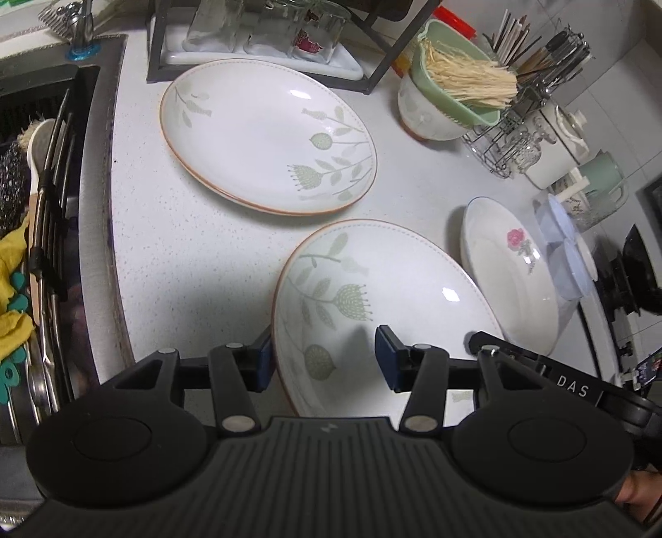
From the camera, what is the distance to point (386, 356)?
0.127 m

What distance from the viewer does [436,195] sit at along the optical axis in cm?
35.0

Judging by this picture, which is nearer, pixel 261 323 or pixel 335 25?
pixel 261 323

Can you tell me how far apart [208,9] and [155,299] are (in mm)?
299

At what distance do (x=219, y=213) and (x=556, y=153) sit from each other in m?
0.703

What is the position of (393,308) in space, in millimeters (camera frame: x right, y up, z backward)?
(45, -34, -219)

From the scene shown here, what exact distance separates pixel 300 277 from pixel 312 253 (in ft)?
0.052

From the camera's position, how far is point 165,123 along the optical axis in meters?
0.178

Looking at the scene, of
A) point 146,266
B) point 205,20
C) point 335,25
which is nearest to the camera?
point 146,266

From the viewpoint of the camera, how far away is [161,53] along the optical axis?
0.709 ft

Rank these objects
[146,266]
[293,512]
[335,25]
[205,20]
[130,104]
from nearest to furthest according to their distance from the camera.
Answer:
[293,512] → [146,266] → [130,104] → [205,20] → [335,25]

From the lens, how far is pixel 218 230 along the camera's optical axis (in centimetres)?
20.1

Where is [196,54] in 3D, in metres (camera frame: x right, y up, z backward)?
(-0.133, 0.203, -0.235)

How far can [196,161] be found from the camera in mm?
205

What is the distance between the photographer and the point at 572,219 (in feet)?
2.441

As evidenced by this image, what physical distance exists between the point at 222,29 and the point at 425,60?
0.775 ft

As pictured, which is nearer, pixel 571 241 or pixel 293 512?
pixel 293 512

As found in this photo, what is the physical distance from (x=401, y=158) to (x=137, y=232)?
0.960 ft

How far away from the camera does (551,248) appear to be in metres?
0.502

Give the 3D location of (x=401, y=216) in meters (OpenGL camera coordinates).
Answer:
(0.069, 0.044, -0.298)

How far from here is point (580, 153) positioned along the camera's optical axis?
1.641 ft

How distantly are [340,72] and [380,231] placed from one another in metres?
0.251

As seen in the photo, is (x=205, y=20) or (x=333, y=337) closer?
(x=333, y=337)
